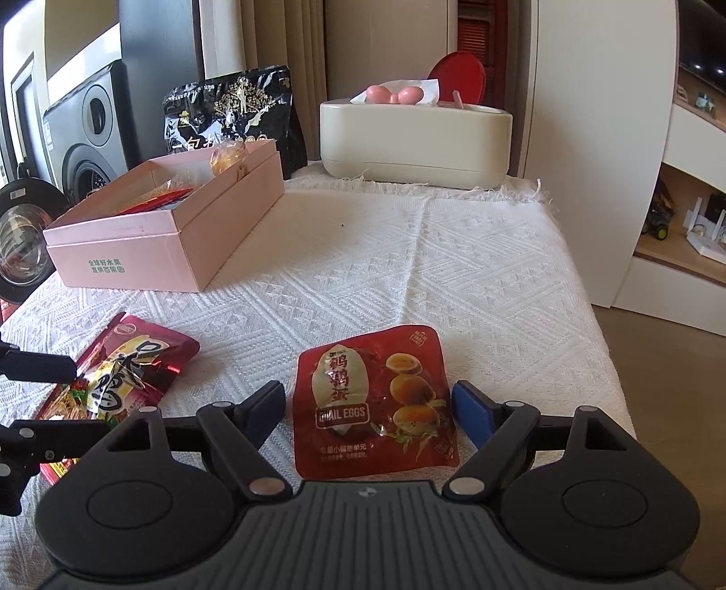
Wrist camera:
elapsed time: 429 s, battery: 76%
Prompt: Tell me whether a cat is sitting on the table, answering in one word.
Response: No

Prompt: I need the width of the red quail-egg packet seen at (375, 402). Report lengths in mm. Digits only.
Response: 65

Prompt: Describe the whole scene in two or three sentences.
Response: A black two-fingered gripper reaches over a table covered with a white textured cloth, with a red packet between its fingertips and another shiny packet to the left. A pink box, a black bag and a cream container with a tissue sticking out stand further back on the table. Front-loading machines with round doors are visible at the left, and pale cabinets and shelves at the right.

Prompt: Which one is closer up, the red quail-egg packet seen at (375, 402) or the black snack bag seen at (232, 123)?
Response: red quail-egg packet

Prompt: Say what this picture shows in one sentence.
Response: A black gripper is positioned around a red snack packet on a cloth-covered table, with a pink box and other items behind it.

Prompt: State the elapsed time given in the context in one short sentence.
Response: The elapsed time is 429 s.

